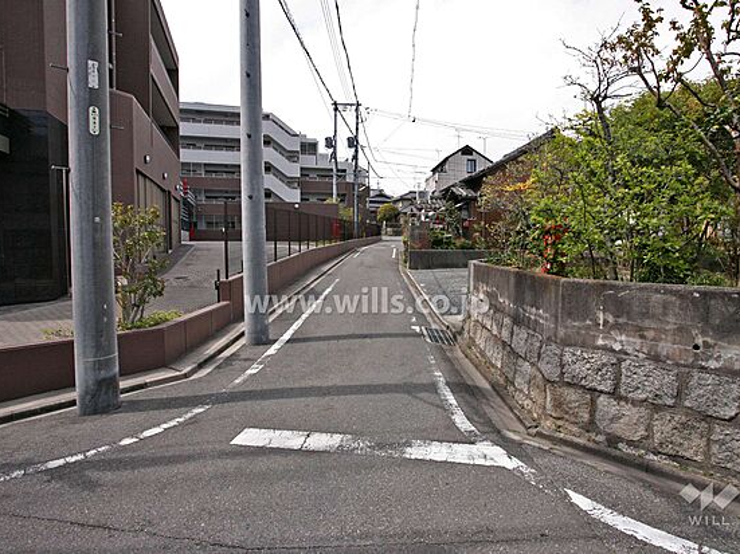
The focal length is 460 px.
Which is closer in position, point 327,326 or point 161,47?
point 327,326

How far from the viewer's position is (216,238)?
38.3 m

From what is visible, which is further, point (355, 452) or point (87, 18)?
point (87, 18)

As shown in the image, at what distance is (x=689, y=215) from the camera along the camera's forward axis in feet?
13.4

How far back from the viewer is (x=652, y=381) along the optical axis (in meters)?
3.45

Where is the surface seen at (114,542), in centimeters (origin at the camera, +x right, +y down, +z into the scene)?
(-144, 150, 256)

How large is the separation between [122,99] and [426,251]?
40.9 feet

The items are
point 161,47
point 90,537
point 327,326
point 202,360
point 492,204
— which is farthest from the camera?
point 161,47

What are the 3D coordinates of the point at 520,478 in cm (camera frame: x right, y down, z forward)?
(110, 147, 335)

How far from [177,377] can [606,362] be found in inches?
192

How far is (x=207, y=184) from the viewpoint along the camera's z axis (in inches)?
1745

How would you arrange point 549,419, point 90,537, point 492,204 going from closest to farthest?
point 90,537
point 549,419
point 492,204

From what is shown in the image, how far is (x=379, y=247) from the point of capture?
37695mm

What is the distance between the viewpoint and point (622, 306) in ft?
11.9

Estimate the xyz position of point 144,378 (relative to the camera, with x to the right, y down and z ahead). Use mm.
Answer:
(-2778, 1257, 5605)

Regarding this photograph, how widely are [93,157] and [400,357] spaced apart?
4646 mm

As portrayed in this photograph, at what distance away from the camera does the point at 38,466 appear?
350cm

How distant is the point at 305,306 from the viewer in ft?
37.6

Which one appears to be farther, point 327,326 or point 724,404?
point 327,326

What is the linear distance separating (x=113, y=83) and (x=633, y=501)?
1773cm

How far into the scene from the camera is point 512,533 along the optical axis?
8.84 feet

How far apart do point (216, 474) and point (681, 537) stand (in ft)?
9.89

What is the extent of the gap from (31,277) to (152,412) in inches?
289
